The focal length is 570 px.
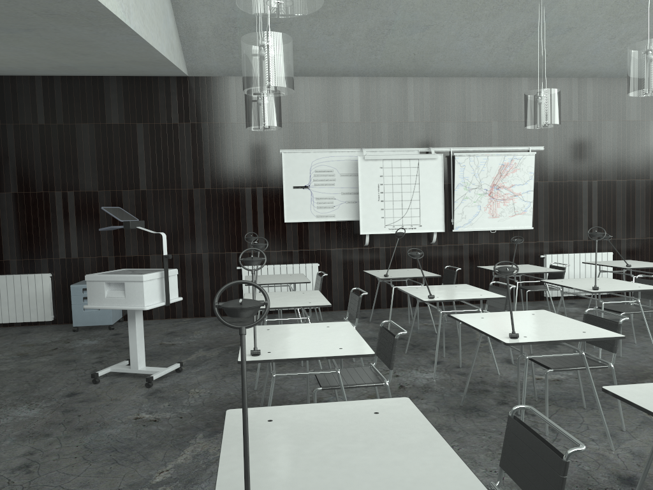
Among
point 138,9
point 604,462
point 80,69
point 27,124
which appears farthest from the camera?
point 27,124

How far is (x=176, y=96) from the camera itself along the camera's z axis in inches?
297

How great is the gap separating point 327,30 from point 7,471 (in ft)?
18.4

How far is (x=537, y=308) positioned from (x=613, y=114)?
10.4ft

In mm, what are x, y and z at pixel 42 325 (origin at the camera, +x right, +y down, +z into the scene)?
(-3754, 1058, 7473)

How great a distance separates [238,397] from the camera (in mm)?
4316

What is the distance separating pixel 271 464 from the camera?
1659mm

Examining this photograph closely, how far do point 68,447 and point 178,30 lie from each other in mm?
4906

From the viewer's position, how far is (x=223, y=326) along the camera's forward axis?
23.1ft

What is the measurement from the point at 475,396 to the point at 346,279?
3.91 metres

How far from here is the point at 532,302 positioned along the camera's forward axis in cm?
829

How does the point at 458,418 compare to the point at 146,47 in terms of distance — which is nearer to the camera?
the point at 458,418

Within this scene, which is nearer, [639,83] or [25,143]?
[639,83]

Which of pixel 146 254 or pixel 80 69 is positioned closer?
pixel 80 69

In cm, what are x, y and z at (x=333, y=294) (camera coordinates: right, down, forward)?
(10, 69, 795)

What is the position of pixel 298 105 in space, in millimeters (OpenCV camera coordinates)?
(-390, -1914, 7766)

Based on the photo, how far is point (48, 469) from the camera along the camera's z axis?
316 centimetres

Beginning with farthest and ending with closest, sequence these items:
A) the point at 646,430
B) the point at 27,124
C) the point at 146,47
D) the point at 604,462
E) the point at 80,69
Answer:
the point at 27,124, the point at 80,69, the point at 146,47, the point at 646,430, the point at 604,462

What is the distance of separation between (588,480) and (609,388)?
0.91 metres

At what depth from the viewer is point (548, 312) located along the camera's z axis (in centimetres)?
391

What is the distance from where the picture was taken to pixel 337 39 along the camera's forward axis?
22.9 ft

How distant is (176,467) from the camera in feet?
10.3

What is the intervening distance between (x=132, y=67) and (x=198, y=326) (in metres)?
3.17
